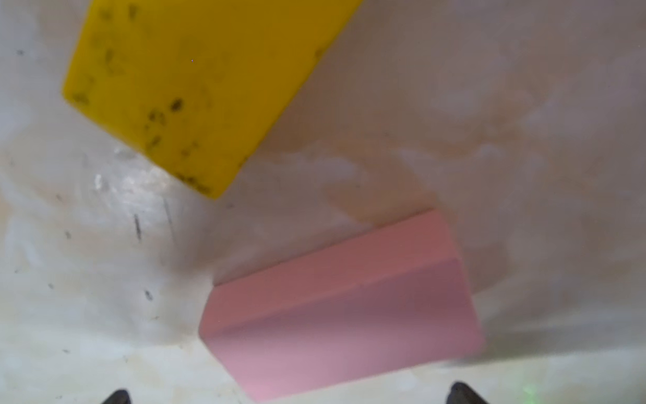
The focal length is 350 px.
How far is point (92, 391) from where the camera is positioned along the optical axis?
0.113 metres

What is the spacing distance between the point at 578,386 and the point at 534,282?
46mm

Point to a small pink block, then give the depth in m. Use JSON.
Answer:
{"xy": [338, 308], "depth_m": 0.078}

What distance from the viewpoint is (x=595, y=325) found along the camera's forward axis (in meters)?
0.102

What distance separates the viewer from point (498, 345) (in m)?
0.105

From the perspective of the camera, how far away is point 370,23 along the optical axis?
63 mm

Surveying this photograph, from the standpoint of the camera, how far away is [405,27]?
0.208 ft

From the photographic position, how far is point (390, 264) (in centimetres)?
7.6

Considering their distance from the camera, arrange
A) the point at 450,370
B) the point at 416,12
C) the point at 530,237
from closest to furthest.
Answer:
the point at 416,12 → the point at 530,237 → the point at 450,370

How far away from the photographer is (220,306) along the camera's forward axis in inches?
3.38

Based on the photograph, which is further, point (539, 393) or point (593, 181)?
point (539, 393)

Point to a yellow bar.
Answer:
(214, 42)

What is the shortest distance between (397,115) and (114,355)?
4.23 inches

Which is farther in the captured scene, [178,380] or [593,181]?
[178,380]

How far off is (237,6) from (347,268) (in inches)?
2.07

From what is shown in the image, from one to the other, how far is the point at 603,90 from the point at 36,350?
0.526 ft

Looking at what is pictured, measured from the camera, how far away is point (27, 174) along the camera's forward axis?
74mm

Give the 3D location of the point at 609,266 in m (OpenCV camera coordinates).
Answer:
(0.067, 0.015, 0.092)

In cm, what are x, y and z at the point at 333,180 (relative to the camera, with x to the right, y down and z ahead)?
(0.2, -0.4, 7.8)
